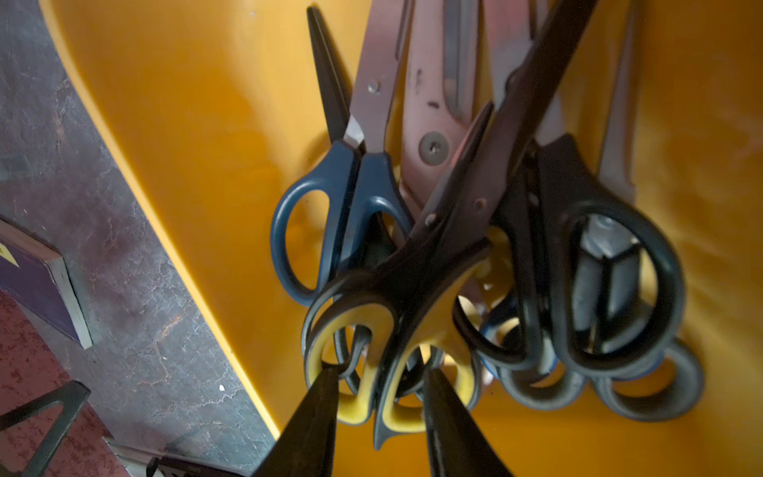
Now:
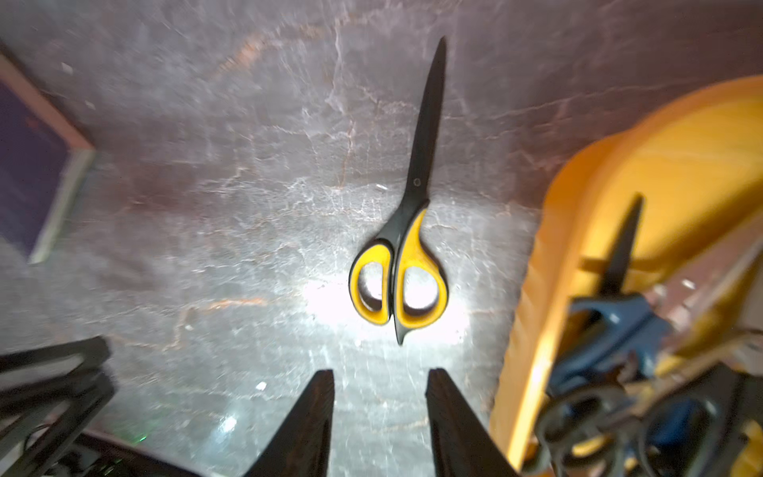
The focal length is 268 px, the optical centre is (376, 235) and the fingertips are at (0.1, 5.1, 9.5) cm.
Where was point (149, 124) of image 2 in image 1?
[64, 220]
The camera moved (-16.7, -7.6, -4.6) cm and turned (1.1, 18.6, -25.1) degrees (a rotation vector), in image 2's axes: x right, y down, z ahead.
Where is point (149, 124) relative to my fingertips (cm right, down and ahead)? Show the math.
In image 1: (64, 220)
Lens distortion: small
Without the rotation = (64, 220) rotated by (-1.1, -18.6, 25.1) degrees = (-199, -29)
Parallax in x = -199 - 149 = -348 px
Pixels from centre = -199 - 376 = -575 px
Depth = (focal length · move right - pixels from centre · move ahead) / parallax = (268 · (-16.7) - (-575) · (-4.6)) / (-348) = (-4475.6 - 2645) / (-348) = -7120.6 / (-348) = 20.5 cm
Right of the camera ≈ -17.4 cm
Down from the camera ≈ -8.0 cm
Offset = (right, down, depth) - fingertips = (-17.4, -8.0, 20.5) - (0.1, 5.1, 9.5) = (-17.5, -13.1, 11.0) cm
Would the fingertips close on that exact spot? no
